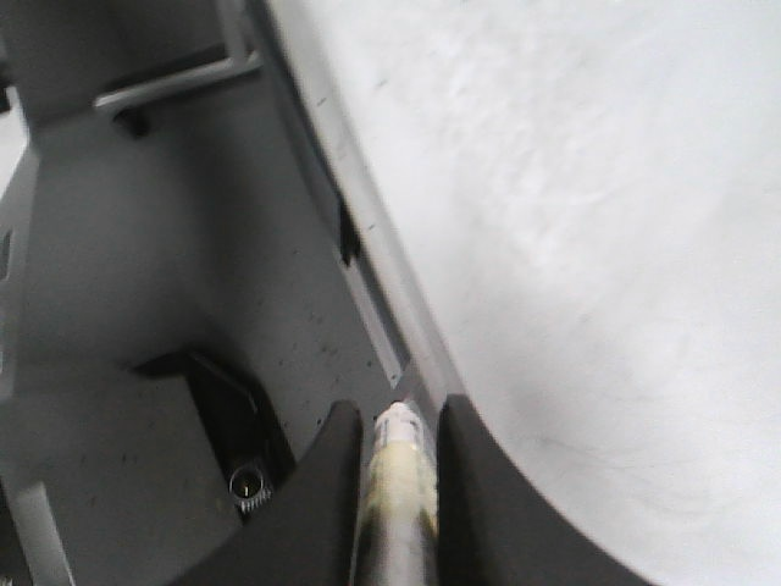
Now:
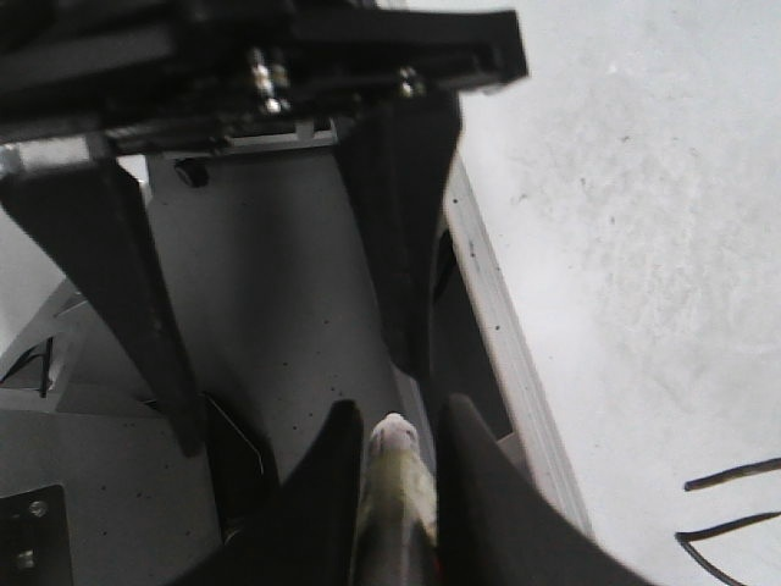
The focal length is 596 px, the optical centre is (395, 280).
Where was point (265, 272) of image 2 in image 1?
[225, 215]
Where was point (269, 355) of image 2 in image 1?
[244, 297]
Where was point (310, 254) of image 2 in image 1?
[267, 190]
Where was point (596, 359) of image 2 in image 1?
[461, 238]
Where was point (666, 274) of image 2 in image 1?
[512, 138]
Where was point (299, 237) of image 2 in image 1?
[253, 174]
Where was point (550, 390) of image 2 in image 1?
[426, 276]
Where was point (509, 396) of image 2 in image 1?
[389, 289]
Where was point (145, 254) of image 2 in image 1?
moved
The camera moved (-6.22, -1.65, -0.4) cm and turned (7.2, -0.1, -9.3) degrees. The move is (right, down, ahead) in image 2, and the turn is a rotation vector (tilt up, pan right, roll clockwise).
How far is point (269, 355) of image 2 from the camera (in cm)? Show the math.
Match in image 1: (244, 297)
Lens distortion: small
With the camera's turn undone = (244, 297) rotated by (-7.2, 0.1, 9.3) degrees = (237, 347)
Shift in x = 237 - 269 = -32 px
Pixels from centre = 237 - 395 = -158 px
Depth = (focal length * move right - pixels from centre * move ahead) / shift = (596 * (-6.22) - (-158) * (-0.4)) / (-32) = (-3707.12 - 63.2) / (-32) = -3770.32 / (-32) = 117.8 cm
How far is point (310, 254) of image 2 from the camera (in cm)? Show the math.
Match in image 1: (267, 190)
Lens distortion: small
With the camera's turn undone = (267, 190) rotated by (-7.2, 0.1, 9.3) degrees = (280, 246)
Shift in x = 280 - 310 = -30 px
Pixels from centre = 280 - 395 = -115 px
Depth = (focal length * move right - pixels from centre * move ahead) / shift = (596 * (-6.22) - (-115) * (-0.4)) / (-30) = (-3707.12 - 46) / (-30) = -3753.12 / (-30) = 125.1 cm
